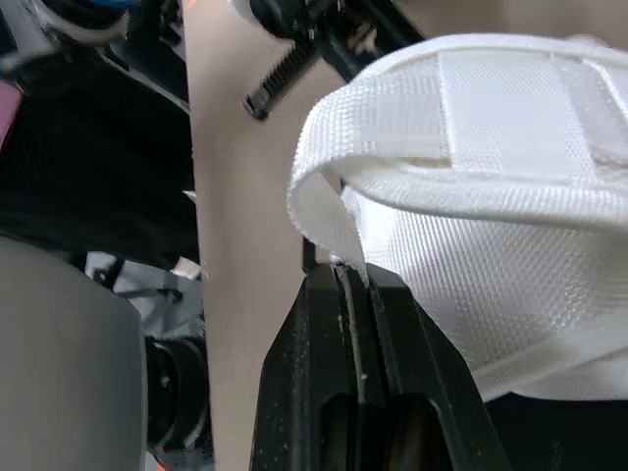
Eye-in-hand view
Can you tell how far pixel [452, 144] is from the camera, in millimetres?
I'd say 69 mm.

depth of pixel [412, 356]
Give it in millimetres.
It's roughly 60 mm from the lens.

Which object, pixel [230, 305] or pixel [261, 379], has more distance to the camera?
I think pixel [230, 305].

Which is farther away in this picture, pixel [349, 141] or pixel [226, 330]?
Pixel [226, 330], by depth.

